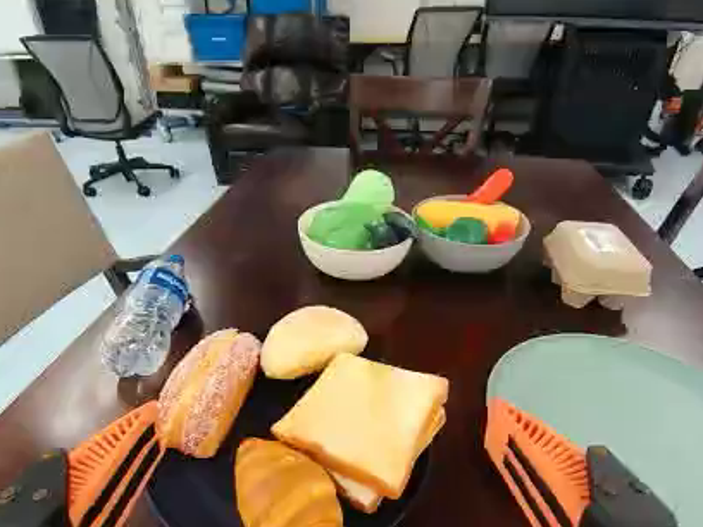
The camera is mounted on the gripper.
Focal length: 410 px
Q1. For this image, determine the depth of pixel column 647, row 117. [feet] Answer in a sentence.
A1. I'd estimate 9 feet.

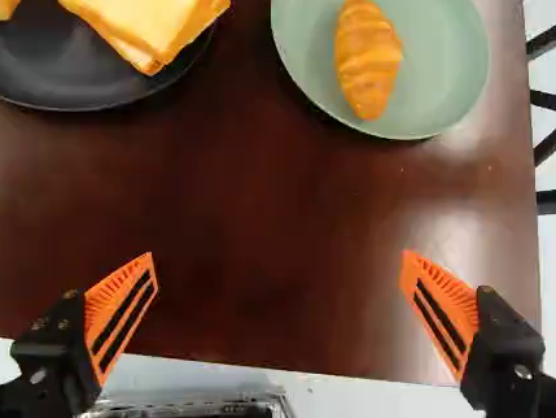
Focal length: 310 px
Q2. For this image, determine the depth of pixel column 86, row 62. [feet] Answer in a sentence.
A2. I'd estimate 1 foot.

